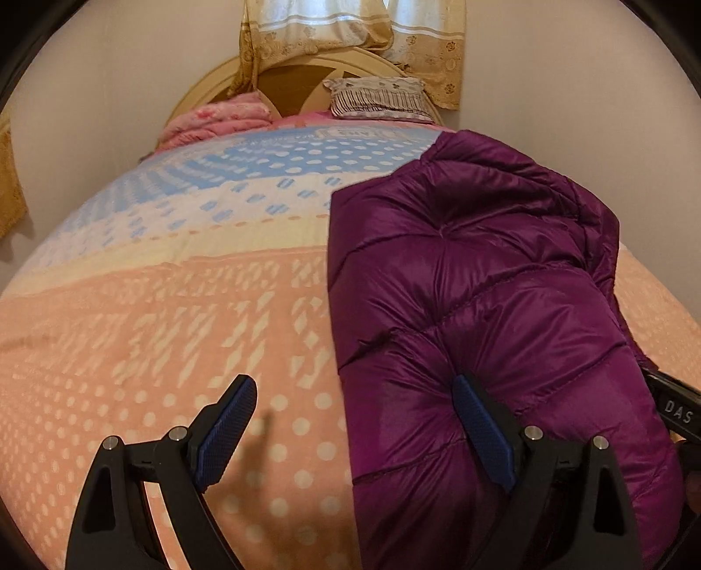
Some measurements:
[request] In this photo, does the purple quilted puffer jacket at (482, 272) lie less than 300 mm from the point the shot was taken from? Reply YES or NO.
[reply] YES
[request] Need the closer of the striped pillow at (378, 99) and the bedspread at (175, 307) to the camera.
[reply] It's the bedspread.
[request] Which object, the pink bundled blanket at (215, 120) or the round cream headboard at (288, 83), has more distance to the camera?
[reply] The round cream headboard is the more distant one.
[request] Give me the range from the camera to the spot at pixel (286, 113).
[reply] Roughly 1.289 m from the viewpoint.
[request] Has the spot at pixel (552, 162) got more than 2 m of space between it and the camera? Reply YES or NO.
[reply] NO
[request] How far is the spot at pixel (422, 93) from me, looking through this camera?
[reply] It's about 1.195 m away.
